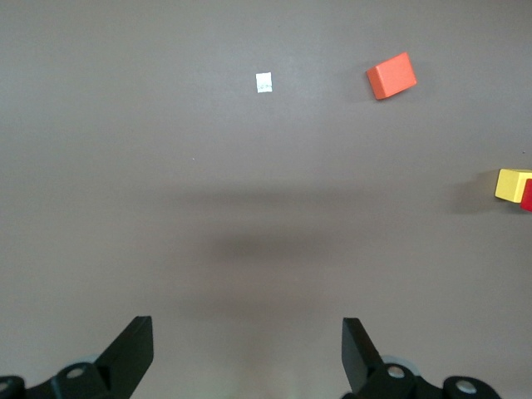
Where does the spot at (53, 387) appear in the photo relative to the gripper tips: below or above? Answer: below
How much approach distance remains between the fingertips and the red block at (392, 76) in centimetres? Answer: 33 cm
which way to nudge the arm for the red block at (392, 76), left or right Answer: right
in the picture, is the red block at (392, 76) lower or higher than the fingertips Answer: higher
